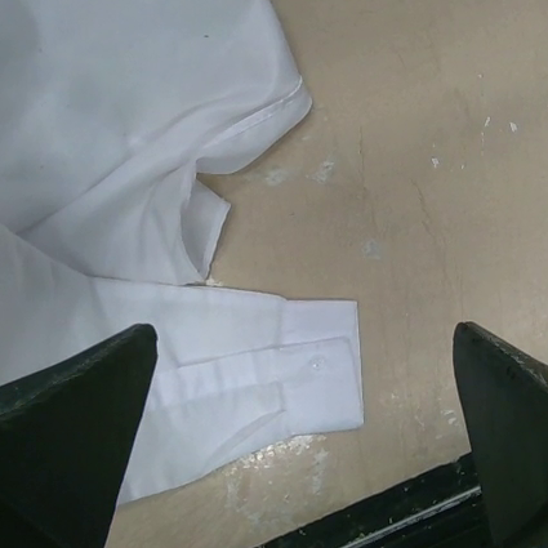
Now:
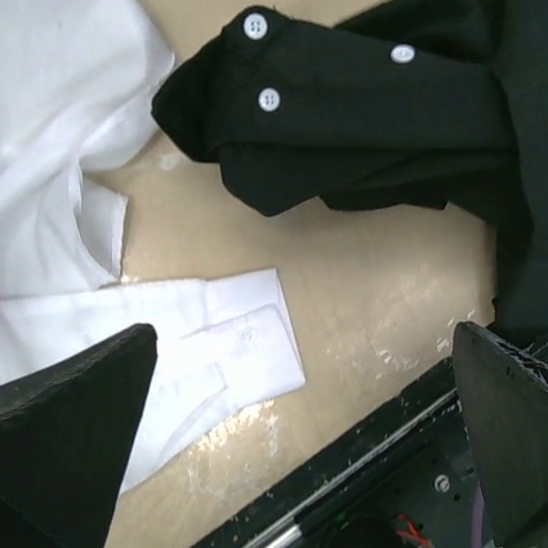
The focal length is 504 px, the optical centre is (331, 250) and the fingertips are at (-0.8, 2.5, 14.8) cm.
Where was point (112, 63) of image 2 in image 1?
[244, 78]
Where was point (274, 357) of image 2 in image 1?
[336, 391]
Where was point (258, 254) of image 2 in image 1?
[342, 284]
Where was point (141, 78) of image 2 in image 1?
[267, 94]
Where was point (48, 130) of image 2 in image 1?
[174, 129]
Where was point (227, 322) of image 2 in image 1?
[297, 345]
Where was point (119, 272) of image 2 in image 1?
[206, 274]
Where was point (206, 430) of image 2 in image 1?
[255, 449]
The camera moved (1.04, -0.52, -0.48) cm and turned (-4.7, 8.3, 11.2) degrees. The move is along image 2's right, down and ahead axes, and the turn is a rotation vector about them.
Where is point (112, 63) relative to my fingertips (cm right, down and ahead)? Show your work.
Match in image 1: (244, 78)
Lens distortion: small, but the point shifts too little to triangulate reliably
Depth ≈ 32.6 cm
Right of the camera ≈ -14.3 cm
Down from the camera ≈ -12.2 cm
From the fingertips = (right, down, depth) - fingertips = (-14.3, -12.2, 32.6) - (-0.8, 2.5, 14.8) = (-13.5, -14.7, 17.8) cm
Would the fingertips close on that exact spot? no
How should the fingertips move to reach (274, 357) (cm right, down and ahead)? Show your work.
Match in image 1: (336, 391)
Lens distortion: small
Corrected for the turn = (336, 391) rotated by (4.7, -8.3, -11.2) degrees = (287, 352)
Shift in x = 287 - 274 = 13 px
Pixels from centre = 287 - 331 = -44 px
Depth = (focal length * move right - pixels from centre * move ahead) / shift = (504 * 1.04 - (-44) * (-0.48)) / 13 = (524.16 - 21.12) / 13 = 503.04 / 13 = 38.7 cm
Right of the camera = (x - centre x) * depth / focal length = (274 - 331) * 38.7 / 504 = -4.4 cm
Down from the camera = (y - centre y) * depth / focal length = (357 - 250) * 38.7 / 504 = 8.2 cm
From the fingertips = (right, down, depth) - fingertips = (-4.4, 8.2, 38.7) - (-0.8, 2.5, 14.8) = (-3.6, 5.7, 23.9) cm
Would the fingertips close on that exact spot? no
